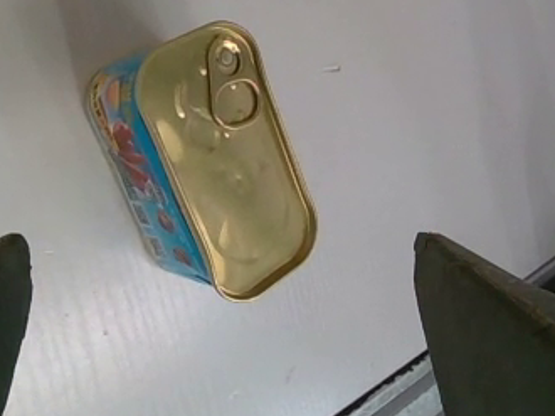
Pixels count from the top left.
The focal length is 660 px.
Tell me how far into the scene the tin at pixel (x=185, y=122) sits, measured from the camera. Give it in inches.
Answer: 9.1 in
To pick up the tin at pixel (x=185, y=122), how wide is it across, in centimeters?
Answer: 6.7 cm
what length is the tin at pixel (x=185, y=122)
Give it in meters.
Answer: 0.099 m
